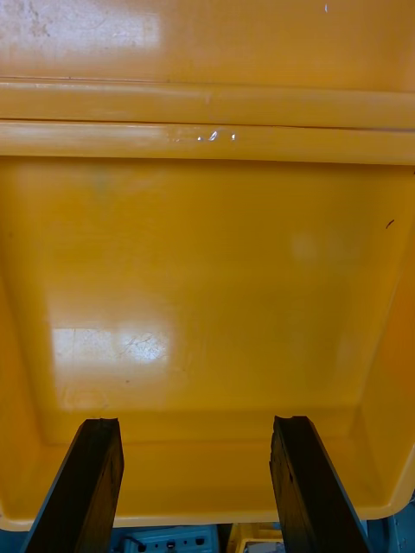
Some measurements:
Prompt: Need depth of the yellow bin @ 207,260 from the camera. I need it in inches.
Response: The range from the camera to the yellow bin @ 207,260 is 9.8 in.

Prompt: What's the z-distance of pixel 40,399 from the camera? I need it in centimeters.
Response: From the viewpoint of this photo, pixel 40,399 is 29.5 cm away.

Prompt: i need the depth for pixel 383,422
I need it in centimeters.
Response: The z-distance from the camera to pixel 383,422 is 28.9 cm.

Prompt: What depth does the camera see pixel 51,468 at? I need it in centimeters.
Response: Along the camera's viewing axis, pixel 51,468 is 30.1 cm out.

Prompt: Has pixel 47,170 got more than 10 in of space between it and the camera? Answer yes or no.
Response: no

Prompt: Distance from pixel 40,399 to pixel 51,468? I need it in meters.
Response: The direct distance between pixel 51,468 and pixel 40,399 works out to 0.065 m.

